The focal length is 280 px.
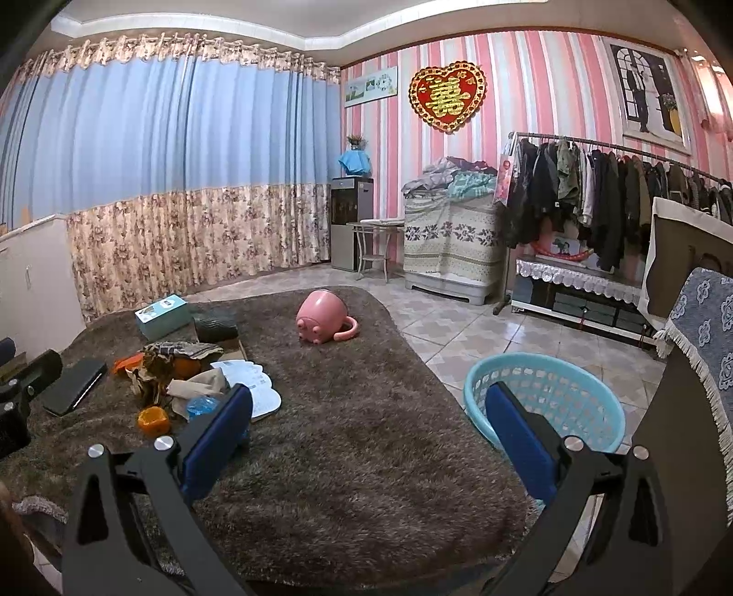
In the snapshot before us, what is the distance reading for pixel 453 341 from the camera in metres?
1.53

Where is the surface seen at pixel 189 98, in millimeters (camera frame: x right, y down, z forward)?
(-1625, -1832, 1676)

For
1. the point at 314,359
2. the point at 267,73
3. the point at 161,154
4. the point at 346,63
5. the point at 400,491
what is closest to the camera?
the point at 400,491

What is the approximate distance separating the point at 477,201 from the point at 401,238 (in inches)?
40.75

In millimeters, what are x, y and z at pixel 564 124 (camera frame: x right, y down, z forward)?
(1595, -1437, 1540)

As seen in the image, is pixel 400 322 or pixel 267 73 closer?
pixel 400 322

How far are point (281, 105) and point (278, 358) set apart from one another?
3009 mm

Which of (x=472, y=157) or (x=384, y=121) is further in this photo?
(x=384, y=121)

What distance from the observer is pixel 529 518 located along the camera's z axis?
0.16 meters

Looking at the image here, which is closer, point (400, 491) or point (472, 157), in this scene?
point (400, 491)

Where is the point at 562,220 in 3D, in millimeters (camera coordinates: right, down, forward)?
(1447, -597, 1691)

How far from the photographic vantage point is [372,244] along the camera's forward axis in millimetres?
3007

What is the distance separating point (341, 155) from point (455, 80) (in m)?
1.50

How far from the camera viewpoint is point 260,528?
0.518ft

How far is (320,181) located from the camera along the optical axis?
9.810 feet

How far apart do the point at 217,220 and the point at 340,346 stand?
8.125ft

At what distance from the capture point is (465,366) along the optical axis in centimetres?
128.1

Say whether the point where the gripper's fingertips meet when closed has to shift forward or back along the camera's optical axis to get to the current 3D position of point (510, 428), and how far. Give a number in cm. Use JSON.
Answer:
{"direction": "back", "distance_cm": 4.9}

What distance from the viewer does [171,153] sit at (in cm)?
174.2

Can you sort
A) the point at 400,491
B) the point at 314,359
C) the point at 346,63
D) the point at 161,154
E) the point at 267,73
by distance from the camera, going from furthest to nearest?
the point at 346,63 > the point at 267,73 > the point at 161,154 > the point at 314,359 > the point at 400,491

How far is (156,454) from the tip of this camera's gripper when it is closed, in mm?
97

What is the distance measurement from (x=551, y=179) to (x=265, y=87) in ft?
9.04

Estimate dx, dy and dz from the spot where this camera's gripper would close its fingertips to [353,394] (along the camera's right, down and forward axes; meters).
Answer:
(-0.020, 0.080, 0.210)

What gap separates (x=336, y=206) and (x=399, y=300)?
145.4 centimetres

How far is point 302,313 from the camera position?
457 millimetres

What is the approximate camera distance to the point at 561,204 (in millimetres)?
1491

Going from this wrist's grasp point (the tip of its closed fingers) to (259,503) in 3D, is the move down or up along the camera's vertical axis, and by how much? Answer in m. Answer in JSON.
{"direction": "down", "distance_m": 0.136}
